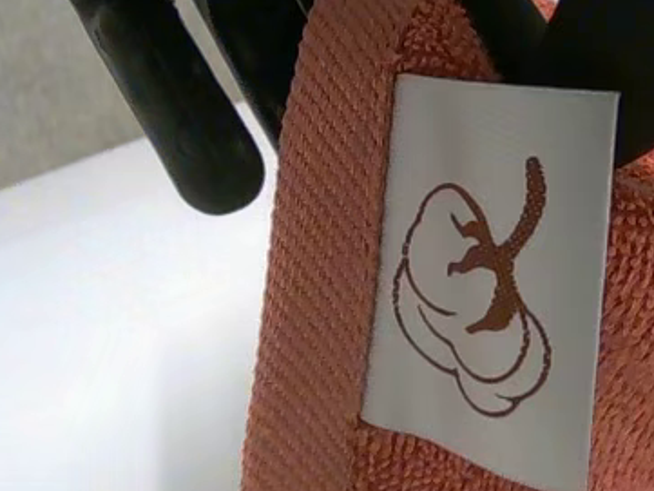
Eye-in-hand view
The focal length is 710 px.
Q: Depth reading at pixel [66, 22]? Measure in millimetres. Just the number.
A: 622
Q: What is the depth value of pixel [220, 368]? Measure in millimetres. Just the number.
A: 303
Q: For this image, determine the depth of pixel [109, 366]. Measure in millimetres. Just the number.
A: 328
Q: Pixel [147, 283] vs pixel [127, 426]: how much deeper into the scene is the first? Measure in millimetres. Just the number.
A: 107
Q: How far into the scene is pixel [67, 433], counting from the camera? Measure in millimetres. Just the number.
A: 295
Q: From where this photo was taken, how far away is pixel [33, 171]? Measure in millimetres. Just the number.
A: 669
